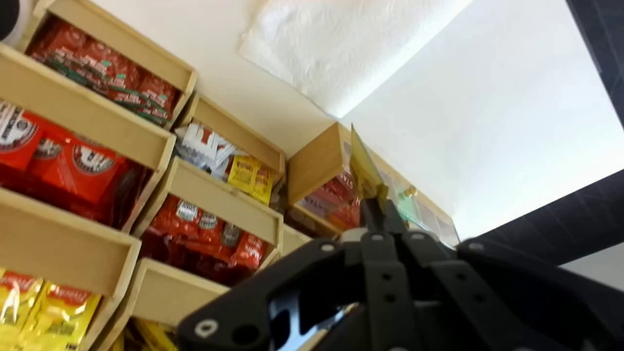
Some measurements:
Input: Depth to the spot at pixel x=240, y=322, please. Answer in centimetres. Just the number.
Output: 8.8
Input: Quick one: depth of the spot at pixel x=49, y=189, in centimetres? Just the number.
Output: 32.3
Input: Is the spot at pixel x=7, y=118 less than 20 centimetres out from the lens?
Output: No.
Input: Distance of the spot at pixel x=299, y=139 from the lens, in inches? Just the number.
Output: 22.0
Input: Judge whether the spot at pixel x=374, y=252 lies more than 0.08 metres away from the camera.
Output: Yes.
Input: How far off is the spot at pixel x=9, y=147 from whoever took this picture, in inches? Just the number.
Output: 12.1
